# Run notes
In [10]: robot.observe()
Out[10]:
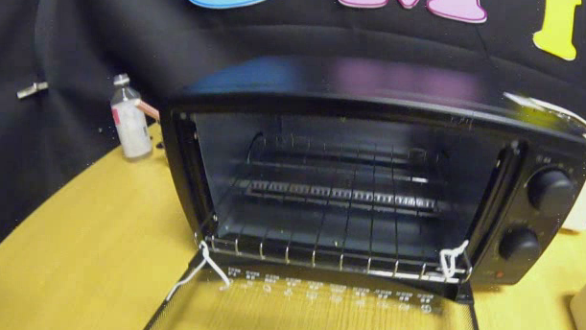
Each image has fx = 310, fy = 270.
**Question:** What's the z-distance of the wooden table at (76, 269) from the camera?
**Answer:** Around 320 millimetres.

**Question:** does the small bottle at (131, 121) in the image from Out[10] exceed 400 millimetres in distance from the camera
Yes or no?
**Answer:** Yes.

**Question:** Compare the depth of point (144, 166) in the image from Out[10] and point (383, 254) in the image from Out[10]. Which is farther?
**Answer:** Point (144, 166) in the image from Out[10].

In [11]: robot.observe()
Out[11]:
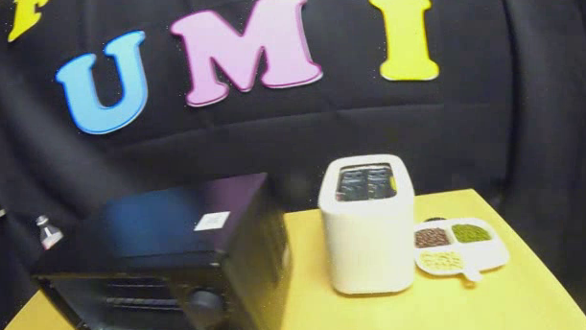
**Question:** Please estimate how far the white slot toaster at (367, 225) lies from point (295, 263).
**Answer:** Around 197 millimetres.

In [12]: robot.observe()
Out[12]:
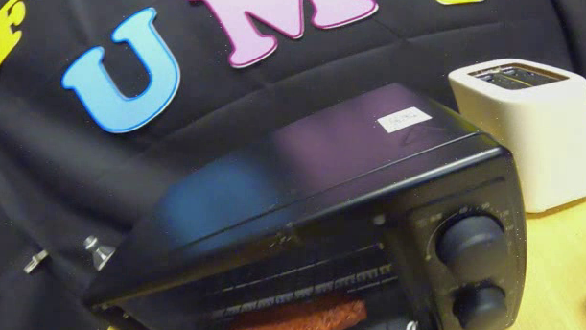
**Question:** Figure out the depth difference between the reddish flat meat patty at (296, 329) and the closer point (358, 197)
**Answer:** Around 71 millimetres.

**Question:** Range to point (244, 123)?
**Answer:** Around 728 millimetres.

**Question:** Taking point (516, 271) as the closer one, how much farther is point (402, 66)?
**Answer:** Around 518 millimetres.

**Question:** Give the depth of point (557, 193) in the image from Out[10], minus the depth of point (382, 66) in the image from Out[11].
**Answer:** -585 millimetres.

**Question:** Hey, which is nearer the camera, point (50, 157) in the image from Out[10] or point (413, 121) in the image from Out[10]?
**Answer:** Point (413, 121) in the image from Out[10].

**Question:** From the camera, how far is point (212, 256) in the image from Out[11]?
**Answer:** Around 263 millimetres.

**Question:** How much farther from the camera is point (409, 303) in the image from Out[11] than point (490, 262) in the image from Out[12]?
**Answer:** 223 millimetres.

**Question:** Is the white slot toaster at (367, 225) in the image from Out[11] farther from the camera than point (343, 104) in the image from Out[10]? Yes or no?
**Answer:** Yes.

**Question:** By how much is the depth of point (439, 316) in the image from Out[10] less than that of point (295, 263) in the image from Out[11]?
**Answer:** 275 millimetres.

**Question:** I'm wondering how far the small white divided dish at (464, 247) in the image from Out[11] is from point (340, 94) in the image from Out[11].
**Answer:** Around 523 millimetres.

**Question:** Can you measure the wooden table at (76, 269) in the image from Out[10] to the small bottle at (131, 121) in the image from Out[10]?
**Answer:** Around 349 millimetres.

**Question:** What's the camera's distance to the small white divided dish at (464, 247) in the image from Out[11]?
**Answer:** Around 412 millimetres.

